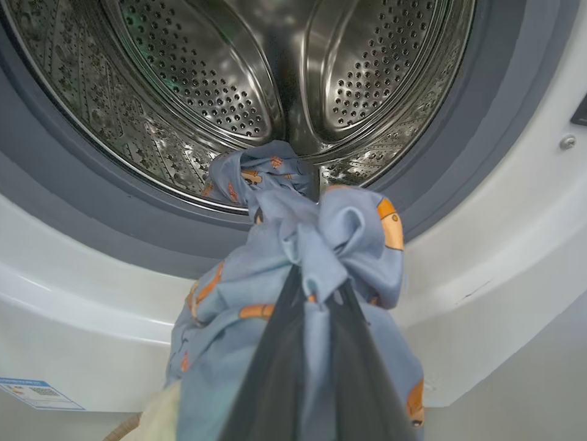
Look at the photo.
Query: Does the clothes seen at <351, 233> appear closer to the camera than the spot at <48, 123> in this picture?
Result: yes
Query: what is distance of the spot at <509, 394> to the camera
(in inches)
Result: I'd estimate 17.0 in.
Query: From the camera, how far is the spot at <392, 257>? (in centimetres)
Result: 10.4 cm or so.
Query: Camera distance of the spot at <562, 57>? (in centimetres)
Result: The spot at <562, 57> sits about 12.2 cm away.
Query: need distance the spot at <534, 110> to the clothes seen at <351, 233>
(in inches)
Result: About 5.1 in.
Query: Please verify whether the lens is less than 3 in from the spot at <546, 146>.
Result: no
